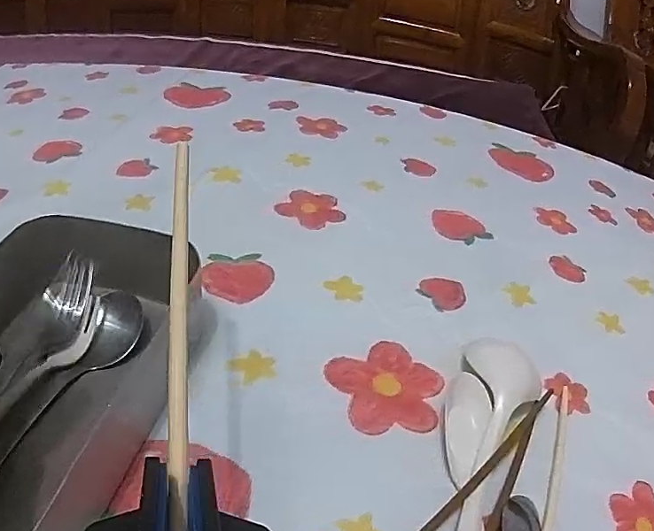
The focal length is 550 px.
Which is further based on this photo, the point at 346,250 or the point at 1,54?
the point at 1,54

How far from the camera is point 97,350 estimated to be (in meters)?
0.279

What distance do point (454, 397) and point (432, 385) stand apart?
2.6 centimetres

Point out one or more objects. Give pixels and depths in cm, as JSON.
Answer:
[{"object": "small metal spoon", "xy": [521, 526], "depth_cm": 23.8}, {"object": "white ceramic spoon", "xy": [468, 419], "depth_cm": 27.8}, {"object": "counter", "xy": [401, 172], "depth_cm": 51.8}, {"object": "pale chopstick", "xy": [178, 296], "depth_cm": 15.6}]

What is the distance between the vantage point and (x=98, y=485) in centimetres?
20.0

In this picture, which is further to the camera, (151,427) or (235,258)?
(235,258)

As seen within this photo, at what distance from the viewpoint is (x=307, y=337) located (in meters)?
0.326

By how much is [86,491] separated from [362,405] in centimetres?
15.5

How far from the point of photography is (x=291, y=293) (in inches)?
14.01

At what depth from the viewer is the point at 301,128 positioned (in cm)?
57.0

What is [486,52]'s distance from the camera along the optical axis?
3.904 feet

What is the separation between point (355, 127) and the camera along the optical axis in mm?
591

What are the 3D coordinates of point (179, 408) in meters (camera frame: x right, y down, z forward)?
(-0.037, 0.037, 0.133)

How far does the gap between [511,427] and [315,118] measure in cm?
41.5

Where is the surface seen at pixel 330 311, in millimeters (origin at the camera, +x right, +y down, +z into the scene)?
(2, 29, 347)

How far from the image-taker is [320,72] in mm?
1096

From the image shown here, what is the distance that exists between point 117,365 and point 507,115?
98.2cm

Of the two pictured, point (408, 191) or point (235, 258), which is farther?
point (408, 191)
